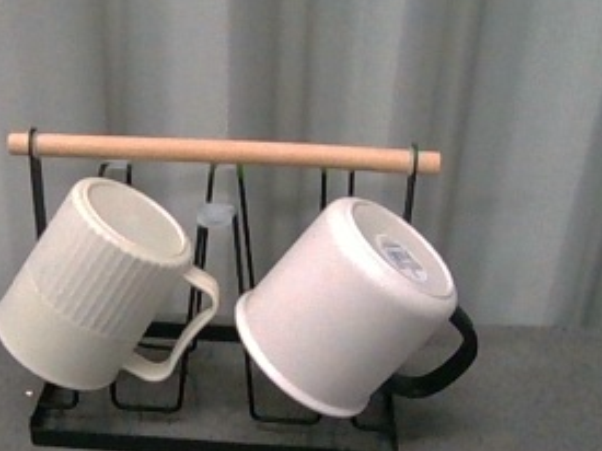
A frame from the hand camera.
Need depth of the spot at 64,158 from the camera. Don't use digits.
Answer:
Twenty-one inches
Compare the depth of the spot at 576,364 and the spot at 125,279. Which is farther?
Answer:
The spot at 576,364
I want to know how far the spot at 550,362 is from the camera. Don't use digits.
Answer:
Twenty-six inches
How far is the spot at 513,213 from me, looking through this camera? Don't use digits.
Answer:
Twenty-seven inches
